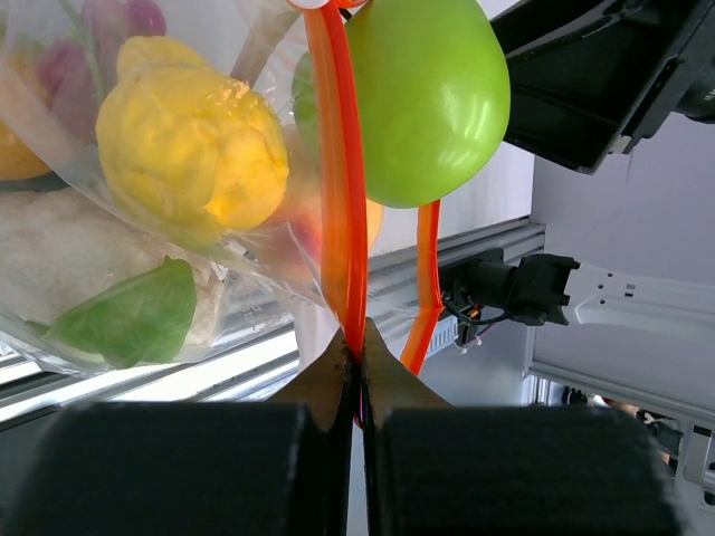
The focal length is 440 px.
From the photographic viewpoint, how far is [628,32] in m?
0.164

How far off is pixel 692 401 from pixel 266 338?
30.51 inches

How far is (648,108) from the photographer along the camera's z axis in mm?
172

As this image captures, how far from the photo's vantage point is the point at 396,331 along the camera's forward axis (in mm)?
524

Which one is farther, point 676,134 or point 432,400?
point 676,134

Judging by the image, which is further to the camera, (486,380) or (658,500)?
(486,380)

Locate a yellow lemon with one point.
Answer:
(190, 145)

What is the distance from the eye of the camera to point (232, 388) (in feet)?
1.181

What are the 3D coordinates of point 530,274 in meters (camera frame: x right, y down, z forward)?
(0.220, 0.006, 0.549)

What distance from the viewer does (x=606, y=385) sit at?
0.821m

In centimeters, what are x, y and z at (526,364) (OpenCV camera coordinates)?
(35.5, 19.9, 90.2)

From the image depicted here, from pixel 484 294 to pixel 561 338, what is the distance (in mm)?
378

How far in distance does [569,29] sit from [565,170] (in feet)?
2.344

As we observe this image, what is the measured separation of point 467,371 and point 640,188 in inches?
17.45

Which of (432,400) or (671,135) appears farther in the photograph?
(671,135)

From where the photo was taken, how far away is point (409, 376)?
93mm

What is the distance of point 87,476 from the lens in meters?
0.031

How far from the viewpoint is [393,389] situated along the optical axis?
0.282 ft
